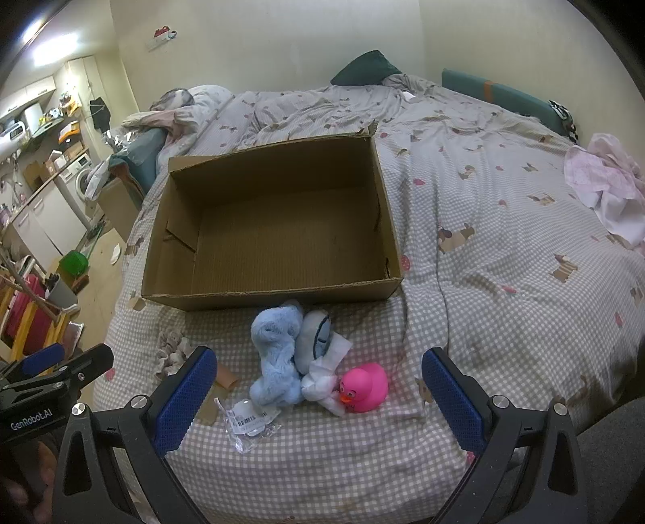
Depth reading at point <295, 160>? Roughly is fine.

300 mm

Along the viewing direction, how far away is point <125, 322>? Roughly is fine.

314 mm

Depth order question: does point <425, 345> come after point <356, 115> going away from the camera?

nope

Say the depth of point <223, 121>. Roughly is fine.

772 mm

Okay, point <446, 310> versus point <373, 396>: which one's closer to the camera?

point <373, 396>

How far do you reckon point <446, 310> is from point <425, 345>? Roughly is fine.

52 mm

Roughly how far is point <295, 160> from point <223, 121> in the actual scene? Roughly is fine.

746 mm

